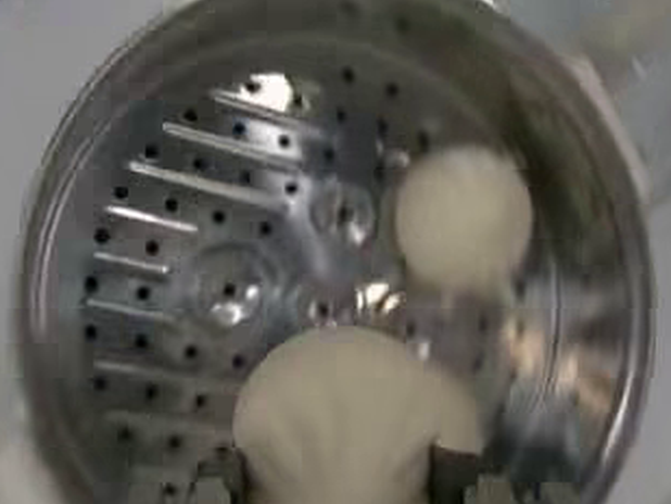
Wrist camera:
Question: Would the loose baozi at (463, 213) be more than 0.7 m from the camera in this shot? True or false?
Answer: False.

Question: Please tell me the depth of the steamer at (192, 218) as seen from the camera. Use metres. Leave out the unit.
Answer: 0.356

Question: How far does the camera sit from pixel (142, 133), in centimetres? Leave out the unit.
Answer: 35.1

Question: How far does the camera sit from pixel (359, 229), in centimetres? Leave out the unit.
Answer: 38.4

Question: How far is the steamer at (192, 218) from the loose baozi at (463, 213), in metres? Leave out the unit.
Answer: 0.135

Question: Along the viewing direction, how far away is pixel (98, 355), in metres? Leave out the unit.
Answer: 0.338

